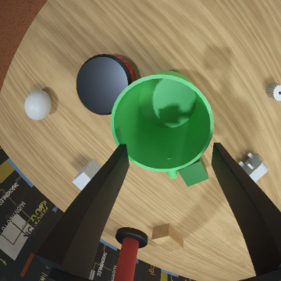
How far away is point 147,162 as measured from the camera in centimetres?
16.2

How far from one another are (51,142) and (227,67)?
35.0 centimetres

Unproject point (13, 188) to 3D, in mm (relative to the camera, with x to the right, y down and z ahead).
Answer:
(-353, 125, 346)

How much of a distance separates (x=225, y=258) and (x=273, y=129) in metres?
0.499

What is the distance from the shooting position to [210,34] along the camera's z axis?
17.9 centimetres

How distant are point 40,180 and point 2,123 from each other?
0.184 meters

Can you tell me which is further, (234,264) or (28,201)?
(234,264)

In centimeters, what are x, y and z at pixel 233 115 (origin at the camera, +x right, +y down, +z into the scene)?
(14.1, -4.0, 22.0)

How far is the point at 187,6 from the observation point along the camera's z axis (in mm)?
168

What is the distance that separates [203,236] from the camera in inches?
14.35

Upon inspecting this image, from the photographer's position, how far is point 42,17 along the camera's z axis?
20.7 centimetres

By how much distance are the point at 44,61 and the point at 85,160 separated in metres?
0.205

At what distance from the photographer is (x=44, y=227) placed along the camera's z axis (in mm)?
350

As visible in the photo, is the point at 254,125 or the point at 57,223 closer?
the point at 57,223

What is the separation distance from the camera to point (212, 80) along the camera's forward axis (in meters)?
0.207

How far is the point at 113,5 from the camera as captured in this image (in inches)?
7.30

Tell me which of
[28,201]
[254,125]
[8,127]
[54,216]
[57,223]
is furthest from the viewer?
[54,216]
